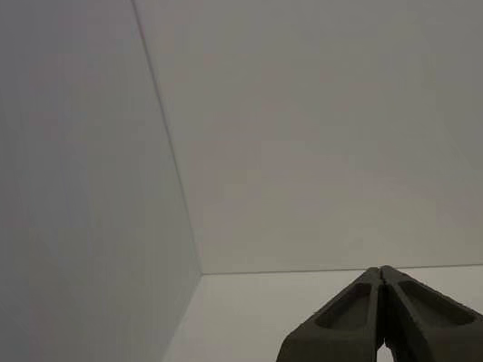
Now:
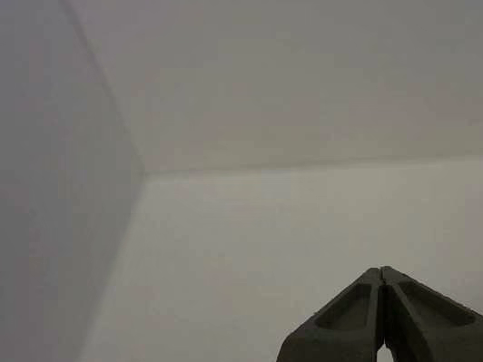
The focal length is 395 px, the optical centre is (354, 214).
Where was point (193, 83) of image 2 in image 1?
[259, 193]
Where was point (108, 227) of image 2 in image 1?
[168, 318]
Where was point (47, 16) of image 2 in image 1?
[155, 140]
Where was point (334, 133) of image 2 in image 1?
[378, 240]
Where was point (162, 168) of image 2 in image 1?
[220, 267]
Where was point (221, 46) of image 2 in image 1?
[286, 164]
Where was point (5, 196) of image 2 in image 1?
[98, 281]
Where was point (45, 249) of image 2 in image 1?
[116, 332]
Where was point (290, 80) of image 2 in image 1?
[342, 192]
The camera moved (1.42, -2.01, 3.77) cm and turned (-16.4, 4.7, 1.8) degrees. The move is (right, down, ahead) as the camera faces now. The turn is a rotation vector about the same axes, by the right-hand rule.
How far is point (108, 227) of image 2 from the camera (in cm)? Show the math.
Same point in image 1: (168, 318)
Lens distortion: small
Corrected for the turn = (168, 318) rotated by (16.4, -4.7, -1.8) degrees = (136, 211)
Disparity in x = 136 - 108 = 28 px
Pixels from centre = 136 - 354 = -218 px
Depth = (focal length * move right - pixels from centre * move ahead) / disparity = (395 * 1.42 - (-218) * 3.77) / 28 = (560.9 - (-821.86)) / 28 = 1382.76 / 28 = 49.4 cm
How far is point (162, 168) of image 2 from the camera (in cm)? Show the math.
Same point in image 1: (220, 267)
Lens distortion: small
Corrected for the turn = (220, 267) rotated by (16.4, -4.7, -1.8) degrees = (182, 158)
Disparity in x = 182 - 162 = 20 px
Pixels from centre = 182 - 354 = -172 px
Depth = (focal length * move right - pixels from centre * move ahead) / disparity = (395 * 1.42 - (-172) * 3.77) / 20 = (560.9 - (-648.44)) / 20 = 1209.34 / 20 = 60.5 cm
